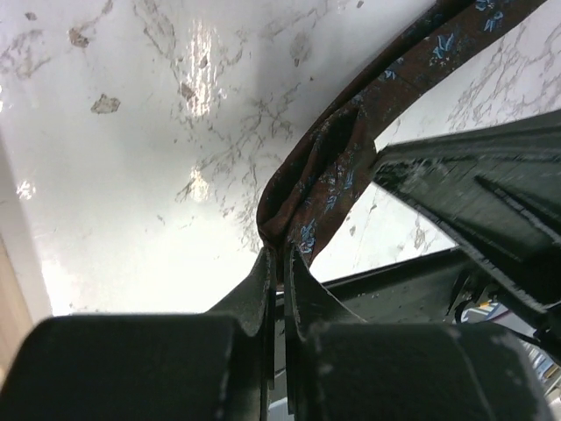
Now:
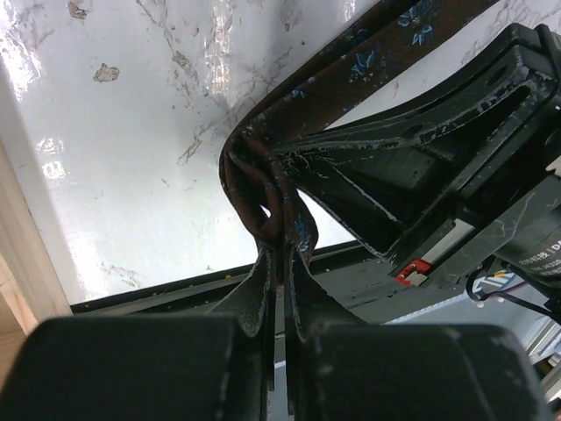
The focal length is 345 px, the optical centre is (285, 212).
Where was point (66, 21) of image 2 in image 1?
[65, 49]
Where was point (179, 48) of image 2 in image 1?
[185, 80]
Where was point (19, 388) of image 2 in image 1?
on the gripper
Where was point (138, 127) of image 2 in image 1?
[135, 162]
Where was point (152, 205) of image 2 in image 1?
[145, 244]
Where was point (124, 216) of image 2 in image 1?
[114, 256]
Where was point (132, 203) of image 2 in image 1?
[124, 241]
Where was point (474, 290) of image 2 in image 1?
[462, 320]
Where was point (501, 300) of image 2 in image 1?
hidden
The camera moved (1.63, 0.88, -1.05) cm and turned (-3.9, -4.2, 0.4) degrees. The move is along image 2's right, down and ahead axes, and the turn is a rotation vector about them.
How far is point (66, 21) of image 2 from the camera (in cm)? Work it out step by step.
Match in image 1: (65, 49)
Lens distortion: small
Without the rotation = (65, 49) rotated by (3.9, 4.2, -0.4) degrees = (91, 29)
Disparity in x = 91 - 66 = 25 px
Pixels from centre = 91 - 285 = -194 px
Depth = (focal length * move right - pixels from centre * move ahead) / disparity = (345 * 1.63 - (-194) * (-1.05)) / 25 = (562.35 - 203.7) / 25 = 358.65 / 25 = 14.3 cm
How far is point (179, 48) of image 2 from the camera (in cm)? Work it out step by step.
Match in image 1: (185, 80)
Lens distortion: small
Without the rotation = (185, 80) rotated by (3.9, 4.2, -0.4) degrees = (208, 56)
Disparity in x = 208 - 179 = 29 px
Pixels from centre = 208 - 285 = -77 px
Depth = (focal length * move right - pixels from centre * move ahead) / disparity = (345 * 1.63 - (-77) * (-1.05)) / 29 = (562.35 - 80.85) / 29 = 481.5 / 29 = 16.6 cm
